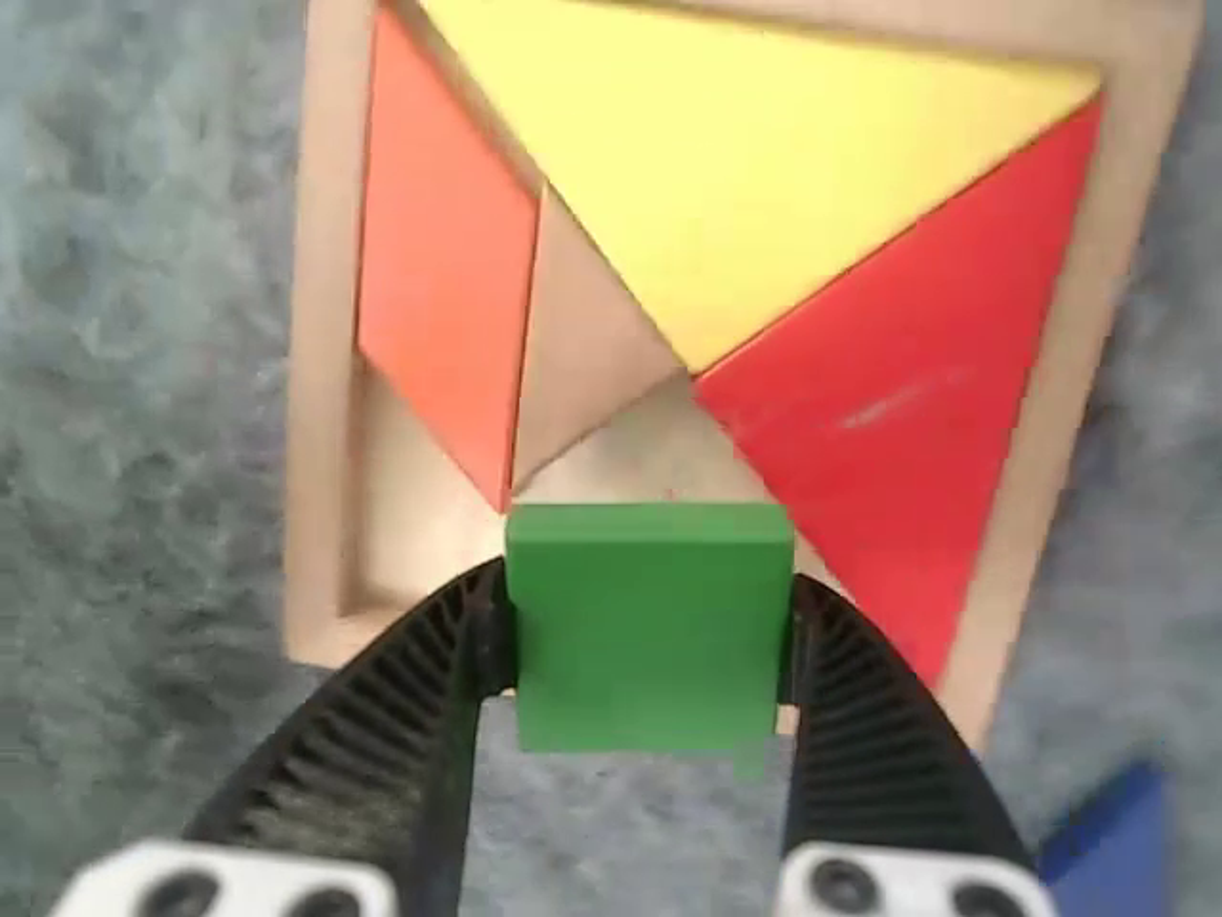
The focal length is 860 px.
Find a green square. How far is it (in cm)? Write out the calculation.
Pixel: (650, 621)
Edges: (516, 626), (791, 626)
Apparent span = 791 - 516 = 275 px
Physical span ≈ 3.8 cm
Depth = focal length * physical span / apparent span = 860 * 3.8 / 275 = 11.9 cm
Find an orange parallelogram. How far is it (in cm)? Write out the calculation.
Pixel: (451, 287)
Edges: (362, 257), (533, 268)
Apparent span = sqrt((533 - 362)^2 + (268 - 257)^2) = 171 px
Physical span ≈ 2.7 cm
Depth = focal length * physical span / apparent span = 860 * 2.7 / 171 = 13.6 cm
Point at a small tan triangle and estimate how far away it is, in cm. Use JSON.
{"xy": [583, 363], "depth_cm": 13.6}
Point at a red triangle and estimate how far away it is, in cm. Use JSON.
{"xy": [915, 419], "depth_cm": 13.3}
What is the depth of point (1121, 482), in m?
0.144
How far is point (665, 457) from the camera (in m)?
0.144
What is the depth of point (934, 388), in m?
0.132
